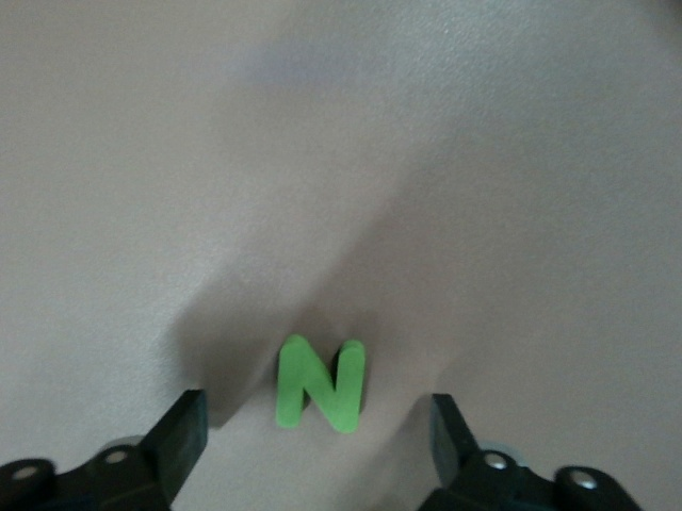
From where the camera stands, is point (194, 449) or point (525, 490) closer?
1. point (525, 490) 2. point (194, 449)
1
